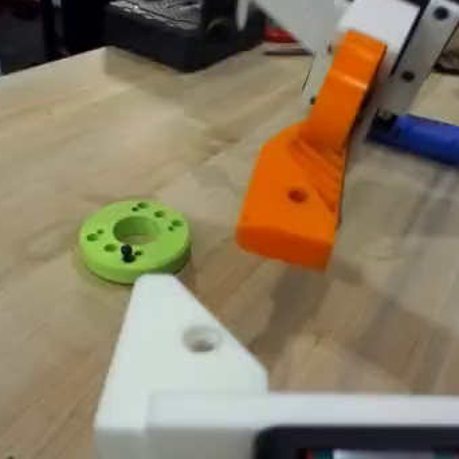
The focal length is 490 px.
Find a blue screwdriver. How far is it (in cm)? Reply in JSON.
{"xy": [426, 137], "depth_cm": 59.8}
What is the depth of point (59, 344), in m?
0.328
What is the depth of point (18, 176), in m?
0.468
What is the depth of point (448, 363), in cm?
36.4
